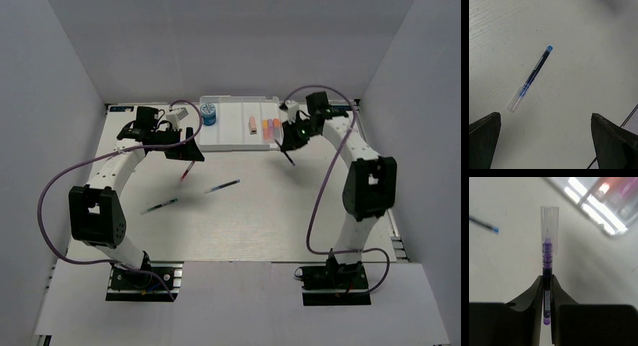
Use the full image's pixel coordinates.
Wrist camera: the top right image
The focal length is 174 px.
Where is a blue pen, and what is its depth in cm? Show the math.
Position in the image: (531, 77)
Edge pixels: (510, 110), (551, 45)
Apparent span = sqrt((551 - 510)^2 + (110 - 45)^2) = 77 px
True span: about 14.4 cm
Depth = focal length * true span / apparent span = 174 * 14.4 / 77 = 32.5 cm
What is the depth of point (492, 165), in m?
0.296
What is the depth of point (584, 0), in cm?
37.6
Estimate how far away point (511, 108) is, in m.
0.305
